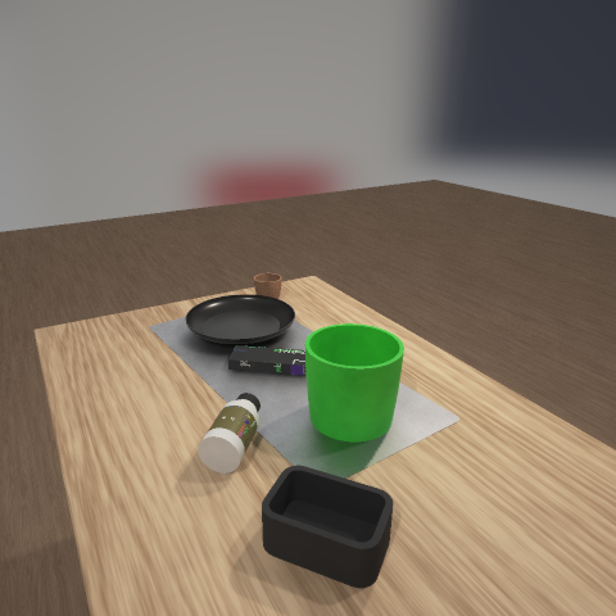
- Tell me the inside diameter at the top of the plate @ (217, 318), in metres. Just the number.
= 0.179
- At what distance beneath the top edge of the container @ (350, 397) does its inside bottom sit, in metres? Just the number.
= 0.097
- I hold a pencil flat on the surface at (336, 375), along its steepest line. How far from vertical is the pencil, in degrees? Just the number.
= 2
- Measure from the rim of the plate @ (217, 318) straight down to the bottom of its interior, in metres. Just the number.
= 0.020
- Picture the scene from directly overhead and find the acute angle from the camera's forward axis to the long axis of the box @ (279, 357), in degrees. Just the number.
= 83
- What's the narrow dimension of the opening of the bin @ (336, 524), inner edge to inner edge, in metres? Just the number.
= 0.059
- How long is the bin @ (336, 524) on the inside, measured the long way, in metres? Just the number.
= 0.092
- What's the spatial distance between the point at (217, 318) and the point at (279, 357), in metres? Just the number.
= 0.197
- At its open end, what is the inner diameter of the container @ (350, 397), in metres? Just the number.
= 0.103
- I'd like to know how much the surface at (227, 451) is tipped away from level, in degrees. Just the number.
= 89
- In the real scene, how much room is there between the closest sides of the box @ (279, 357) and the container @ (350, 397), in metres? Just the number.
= 0.057
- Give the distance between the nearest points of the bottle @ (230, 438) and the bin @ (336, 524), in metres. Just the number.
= 0.061
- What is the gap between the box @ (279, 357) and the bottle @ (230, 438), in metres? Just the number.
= 0.113
